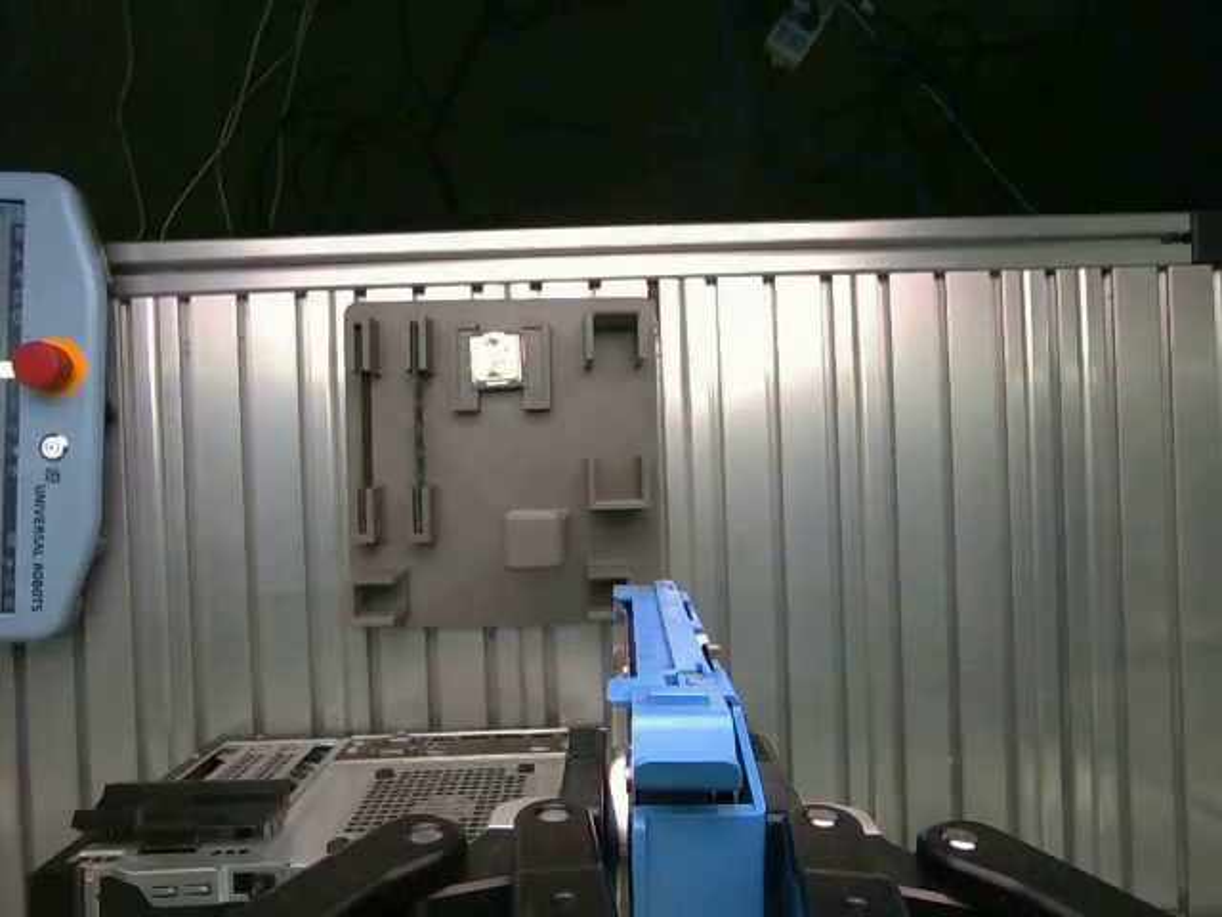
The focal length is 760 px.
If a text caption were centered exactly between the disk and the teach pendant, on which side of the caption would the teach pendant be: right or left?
Left

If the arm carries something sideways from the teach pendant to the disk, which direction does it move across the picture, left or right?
Right

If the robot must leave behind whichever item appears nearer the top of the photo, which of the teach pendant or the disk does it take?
The disk

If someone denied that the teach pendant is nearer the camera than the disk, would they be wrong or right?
Right

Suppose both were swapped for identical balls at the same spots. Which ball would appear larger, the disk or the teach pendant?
The disk

